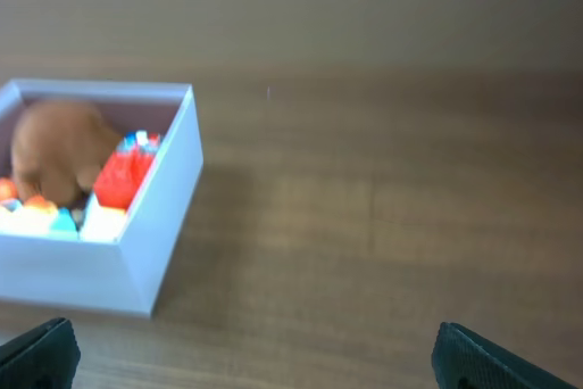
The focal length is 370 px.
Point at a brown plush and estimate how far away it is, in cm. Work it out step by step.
Location: (65, 138)
Edge pixels: (56, 204), (72, 101)
Span in pixels = √((72 - 56)² + (204 - 101)²) = 104 px
Physical span ≈ 9.5 cm
Distance = focal length · physical span / span in pixels = 370 · 9.5 / 104 = 33.8 cm
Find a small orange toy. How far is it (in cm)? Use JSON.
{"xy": [3, 192], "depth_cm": 31.8}
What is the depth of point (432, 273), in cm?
30.7
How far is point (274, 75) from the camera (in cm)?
56.5
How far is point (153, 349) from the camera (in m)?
0.265
